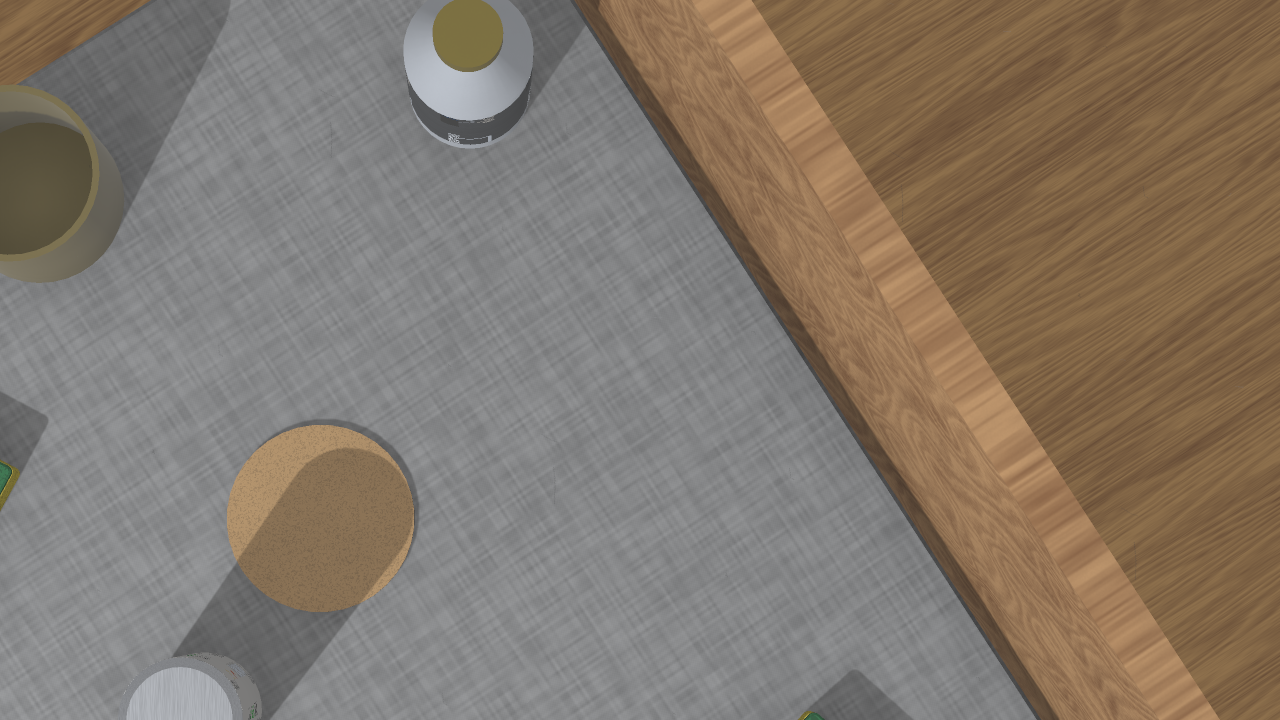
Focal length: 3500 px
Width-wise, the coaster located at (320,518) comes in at 0.09 m.
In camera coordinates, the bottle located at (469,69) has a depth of 1.48 m.
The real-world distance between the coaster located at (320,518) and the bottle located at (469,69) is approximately 0.25 m.
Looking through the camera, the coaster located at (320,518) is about 1.62 m away.
